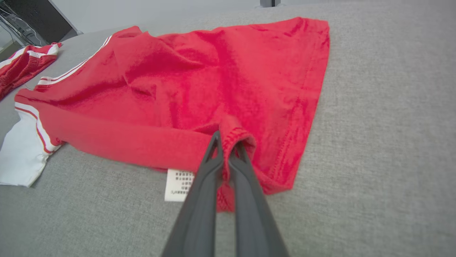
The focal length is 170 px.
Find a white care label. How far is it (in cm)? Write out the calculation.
Position in the image: (180, 184)
Endpoints: (177, 201), (181, 170)
Span in pixels = √((181 - 177)² + (201 - 170)²) = 31 px
Actual span ≈ 2.5 cm
Depth = focal length · actual span / span in pixels = 170 · 2.5 / 31 = 13.7 cm
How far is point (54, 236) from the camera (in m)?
0.155
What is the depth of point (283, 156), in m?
0.138
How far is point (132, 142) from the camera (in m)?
0.168
